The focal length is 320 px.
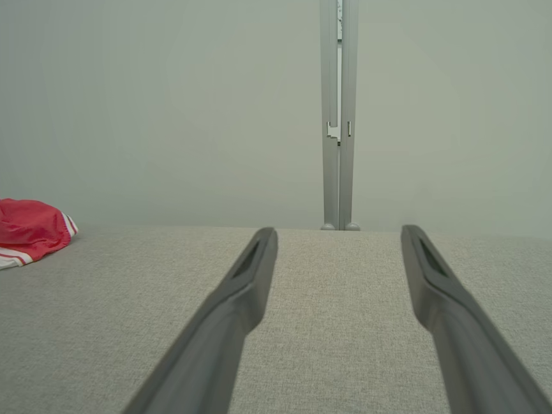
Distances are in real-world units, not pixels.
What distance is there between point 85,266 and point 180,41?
53.5cm

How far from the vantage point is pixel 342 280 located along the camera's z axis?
1.194ft

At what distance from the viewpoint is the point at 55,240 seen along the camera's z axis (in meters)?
0.511

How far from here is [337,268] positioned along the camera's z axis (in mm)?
390

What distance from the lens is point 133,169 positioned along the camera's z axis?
890 mm

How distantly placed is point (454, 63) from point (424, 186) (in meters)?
0.284

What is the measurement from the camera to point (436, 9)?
1.963 ft

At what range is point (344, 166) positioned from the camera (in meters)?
0.767

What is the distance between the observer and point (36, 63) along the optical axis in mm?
838

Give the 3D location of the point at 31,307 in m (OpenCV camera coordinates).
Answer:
(-0.262, 0.109, 0.375)

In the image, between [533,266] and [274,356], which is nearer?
[274,356]

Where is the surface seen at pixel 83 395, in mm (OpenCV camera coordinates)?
(-150, 148, 265)

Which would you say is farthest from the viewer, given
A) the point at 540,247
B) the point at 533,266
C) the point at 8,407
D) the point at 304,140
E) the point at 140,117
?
the point at 140,117

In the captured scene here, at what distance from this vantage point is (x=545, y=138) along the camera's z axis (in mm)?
625

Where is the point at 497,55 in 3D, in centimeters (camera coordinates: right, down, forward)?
(46.6, -32.3, 59.6)

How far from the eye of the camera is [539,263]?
373 millimetres

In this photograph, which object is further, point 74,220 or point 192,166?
point 74,220

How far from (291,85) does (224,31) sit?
0.599 ft

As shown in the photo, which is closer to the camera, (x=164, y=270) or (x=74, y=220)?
(x=164, y=270)

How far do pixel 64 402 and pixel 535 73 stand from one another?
899mm

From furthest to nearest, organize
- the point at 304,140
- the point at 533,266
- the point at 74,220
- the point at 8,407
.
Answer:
the point at 74,220 → the point at 304,140 → the point at 533,266 → the point at 8,407

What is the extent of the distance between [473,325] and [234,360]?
55mm

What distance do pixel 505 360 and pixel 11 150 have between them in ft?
3.898
